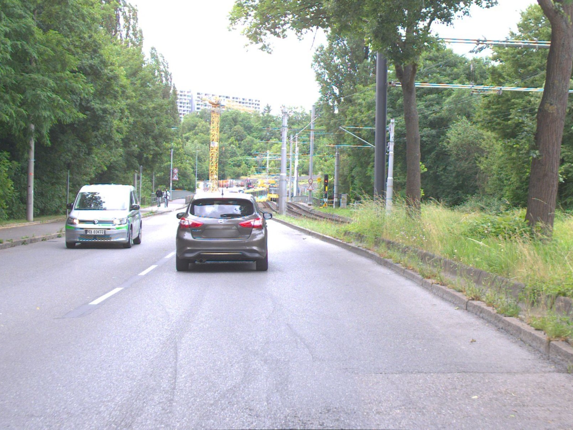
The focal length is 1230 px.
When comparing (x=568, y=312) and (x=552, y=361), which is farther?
(x=568, y=312)

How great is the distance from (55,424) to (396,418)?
7.58 ft

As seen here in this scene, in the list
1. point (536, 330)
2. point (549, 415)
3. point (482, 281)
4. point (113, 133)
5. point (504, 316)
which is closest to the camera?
point (549, 415)

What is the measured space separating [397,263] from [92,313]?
10804 millimetres

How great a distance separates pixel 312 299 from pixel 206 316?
296 cm

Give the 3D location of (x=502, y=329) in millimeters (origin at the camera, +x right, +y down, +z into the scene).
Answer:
(2449, 1288, 13858)

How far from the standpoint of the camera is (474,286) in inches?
675

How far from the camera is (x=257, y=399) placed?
9.04m

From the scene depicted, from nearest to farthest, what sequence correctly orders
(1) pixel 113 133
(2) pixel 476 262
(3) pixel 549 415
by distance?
(3) pixel 549 415 → (2) pixel 476 262 → (1) pixel 113 133

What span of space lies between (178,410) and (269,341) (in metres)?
4.13

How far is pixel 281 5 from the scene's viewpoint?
30.9 m

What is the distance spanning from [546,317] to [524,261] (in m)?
3.35

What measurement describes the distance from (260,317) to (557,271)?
3.63 meters

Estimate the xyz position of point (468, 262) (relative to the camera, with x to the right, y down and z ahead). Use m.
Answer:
(2.95, 0.76, 19.88)

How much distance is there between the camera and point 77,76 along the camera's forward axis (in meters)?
44.5

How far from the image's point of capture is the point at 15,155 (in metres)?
51.0

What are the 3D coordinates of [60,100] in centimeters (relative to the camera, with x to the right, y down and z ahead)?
(-823, -415, 4472)

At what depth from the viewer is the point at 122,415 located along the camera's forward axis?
8.35 meters

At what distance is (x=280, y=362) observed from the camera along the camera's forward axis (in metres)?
11.1

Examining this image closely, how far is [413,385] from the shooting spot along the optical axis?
9850 millimetres

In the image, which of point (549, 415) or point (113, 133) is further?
point (113, 133)

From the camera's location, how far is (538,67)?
70433 millimetres

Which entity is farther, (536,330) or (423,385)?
(536,330)
